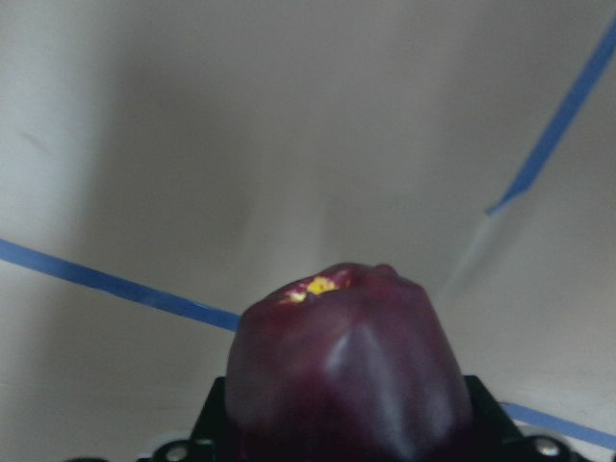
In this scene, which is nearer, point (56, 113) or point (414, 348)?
point (414, 348)

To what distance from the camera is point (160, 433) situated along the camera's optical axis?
23.4cm

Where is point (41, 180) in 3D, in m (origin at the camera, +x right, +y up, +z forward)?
(-0.112, 0.022, 0.186)

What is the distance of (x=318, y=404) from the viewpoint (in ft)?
0.384

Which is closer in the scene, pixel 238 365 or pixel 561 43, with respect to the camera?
pixel 238 365

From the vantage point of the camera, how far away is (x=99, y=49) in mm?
171

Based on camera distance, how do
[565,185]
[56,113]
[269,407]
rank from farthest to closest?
[565,185] > [56,113] > [269,407]

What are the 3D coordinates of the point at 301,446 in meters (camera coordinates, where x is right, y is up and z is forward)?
(-0.002, -0.056, 0.117)

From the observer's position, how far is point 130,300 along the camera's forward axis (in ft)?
0.681

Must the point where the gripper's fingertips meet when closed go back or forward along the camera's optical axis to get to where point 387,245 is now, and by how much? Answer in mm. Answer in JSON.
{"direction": "forward", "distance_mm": 48}

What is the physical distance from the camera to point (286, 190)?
7.70 inches

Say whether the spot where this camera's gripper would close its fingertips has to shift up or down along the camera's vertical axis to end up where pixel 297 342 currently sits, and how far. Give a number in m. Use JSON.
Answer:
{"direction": "up", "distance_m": 0.028}

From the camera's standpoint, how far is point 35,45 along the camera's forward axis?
168 millimetres

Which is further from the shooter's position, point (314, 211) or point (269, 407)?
point (314, 211)

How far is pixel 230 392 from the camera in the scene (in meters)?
0.134

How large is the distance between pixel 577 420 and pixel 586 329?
0.061 m

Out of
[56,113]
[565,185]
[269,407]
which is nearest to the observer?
[269,407]

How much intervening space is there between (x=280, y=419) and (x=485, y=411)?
2.24 inches

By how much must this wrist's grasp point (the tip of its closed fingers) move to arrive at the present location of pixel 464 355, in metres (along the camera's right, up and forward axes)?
(0.068, -0.007, 0.073)

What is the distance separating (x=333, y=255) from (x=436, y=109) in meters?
0.078

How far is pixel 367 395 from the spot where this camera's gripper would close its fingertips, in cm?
4.6

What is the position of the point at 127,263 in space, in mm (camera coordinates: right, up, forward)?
(-82, -14, 201)

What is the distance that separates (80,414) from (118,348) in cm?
4.5

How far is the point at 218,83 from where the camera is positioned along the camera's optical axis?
178mm

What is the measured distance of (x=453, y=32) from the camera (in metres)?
0.179

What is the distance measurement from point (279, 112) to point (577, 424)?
0.243m

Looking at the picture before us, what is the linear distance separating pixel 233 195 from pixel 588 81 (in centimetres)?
16.0
